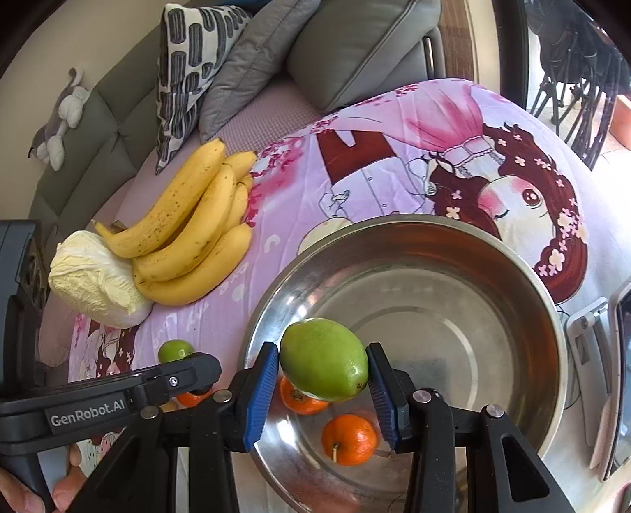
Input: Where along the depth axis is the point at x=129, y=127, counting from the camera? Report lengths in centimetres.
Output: Roughly 73.0 centimetres from the viewpoint.
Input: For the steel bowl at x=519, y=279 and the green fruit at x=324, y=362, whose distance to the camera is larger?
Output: The steel bowl is the farther one.
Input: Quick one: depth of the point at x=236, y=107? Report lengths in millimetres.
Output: Close to 446 millimetres.
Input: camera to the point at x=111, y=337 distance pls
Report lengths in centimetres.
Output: It's roughly 33.1 centimetres from the lens.
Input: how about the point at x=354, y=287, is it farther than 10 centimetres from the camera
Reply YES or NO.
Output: YES
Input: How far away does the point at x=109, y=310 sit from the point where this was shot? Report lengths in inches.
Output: About 9.3 inches from the camera.
